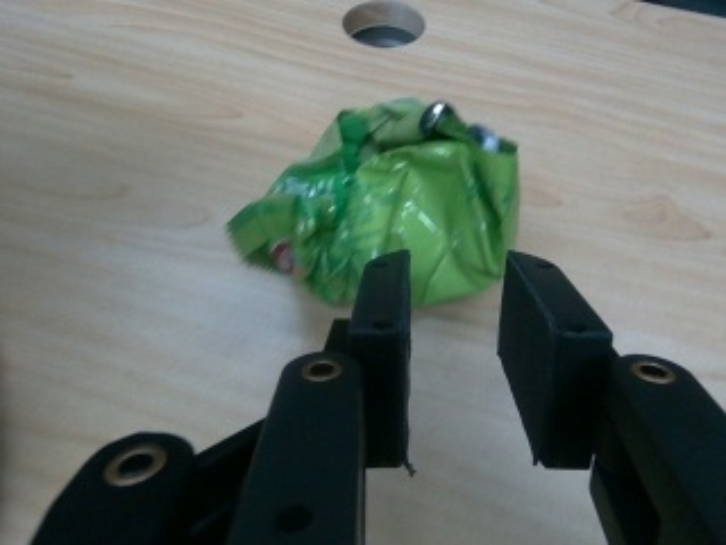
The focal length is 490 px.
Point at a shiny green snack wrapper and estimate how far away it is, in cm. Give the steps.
Pixel: (402, 185)
Opposite edges: (262, 198), (519, 206)
Span in the image = sqrt((519 - 262)^2 + (206 - 198)^2) = 257 px
Actual span ≈ 9.1 cm
Depth = focal length * actual span / span in the image = 490 * 9.1 / 257 = 17.4 cm
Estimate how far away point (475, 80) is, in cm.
27.4
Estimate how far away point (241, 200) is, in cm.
22.2
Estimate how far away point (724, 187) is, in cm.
23.9
